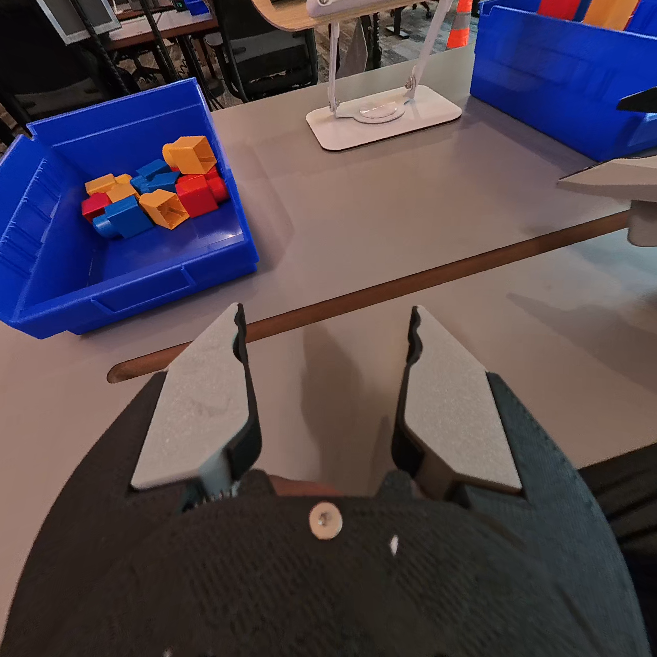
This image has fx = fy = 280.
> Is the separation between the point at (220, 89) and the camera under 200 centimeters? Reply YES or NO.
NO
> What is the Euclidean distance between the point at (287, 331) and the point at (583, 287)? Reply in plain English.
approx 25.2 centimeters
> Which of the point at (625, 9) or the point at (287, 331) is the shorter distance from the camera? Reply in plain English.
Pretty sure it's the point at (287, 331).
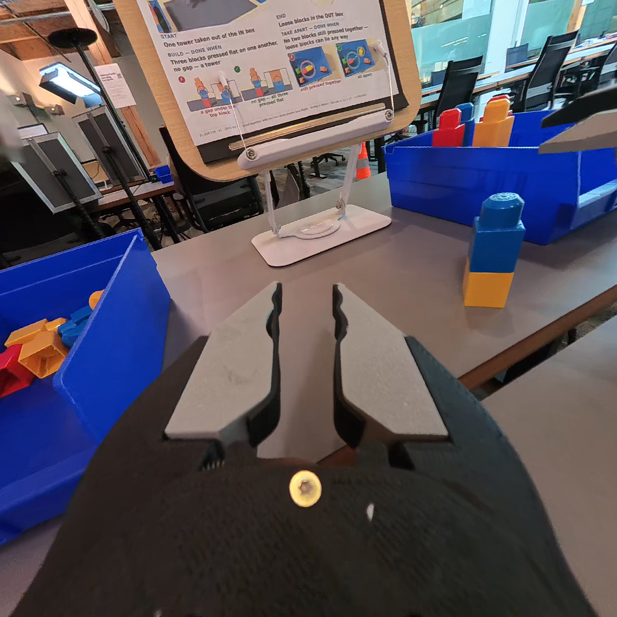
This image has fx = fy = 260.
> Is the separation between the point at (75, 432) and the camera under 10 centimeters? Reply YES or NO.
NO
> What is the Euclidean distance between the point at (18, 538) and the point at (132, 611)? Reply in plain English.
approx 23.4 centimeters
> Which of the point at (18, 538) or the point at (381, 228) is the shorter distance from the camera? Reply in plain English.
Pretty sure it's the point at (18, 538).
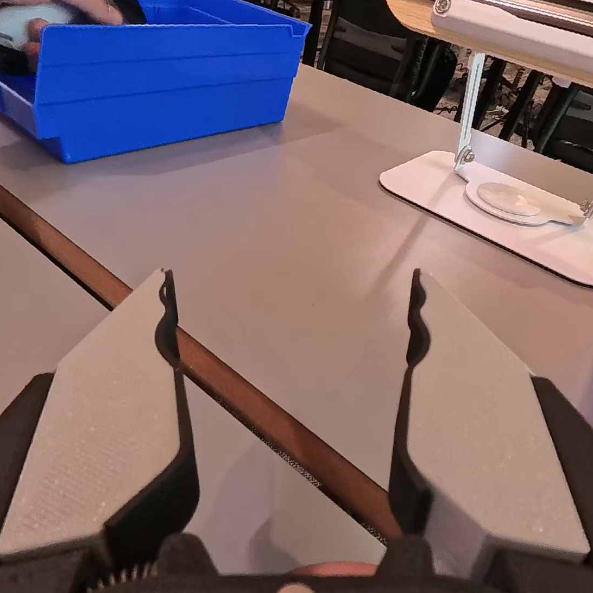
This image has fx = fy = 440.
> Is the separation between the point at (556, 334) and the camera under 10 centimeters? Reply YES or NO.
NO
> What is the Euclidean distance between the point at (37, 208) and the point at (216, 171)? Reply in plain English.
approx 15.4 centimeters
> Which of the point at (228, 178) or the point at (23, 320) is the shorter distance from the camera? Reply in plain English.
Pretty sure it's the point at (23, 320).
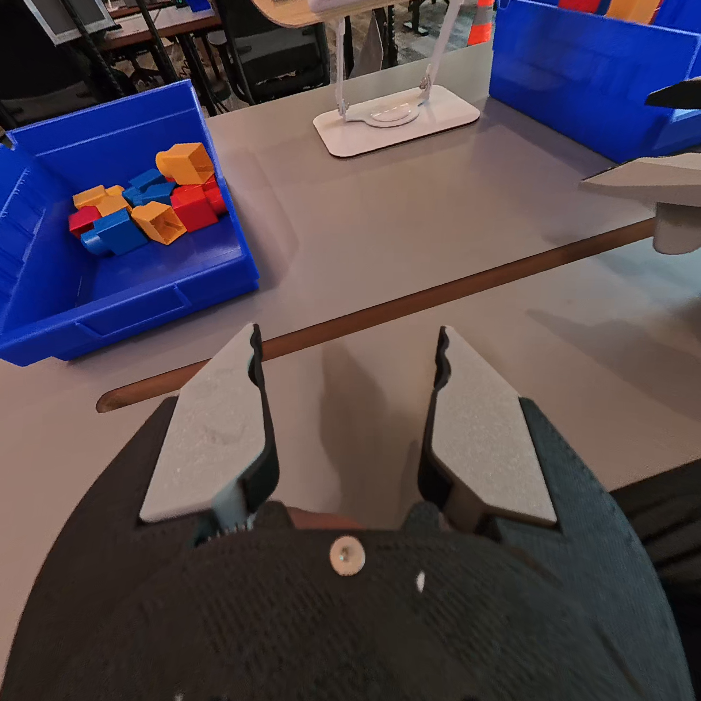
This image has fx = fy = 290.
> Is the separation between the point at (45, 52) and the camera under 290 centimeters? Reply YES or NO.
YES
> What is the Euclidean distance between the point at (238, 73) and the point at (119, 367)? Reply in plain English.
approx 193.8 centimeters
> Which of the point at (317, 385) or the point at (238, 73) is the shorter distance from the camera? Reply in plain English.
Pretty sure it's the point at (317, 385).
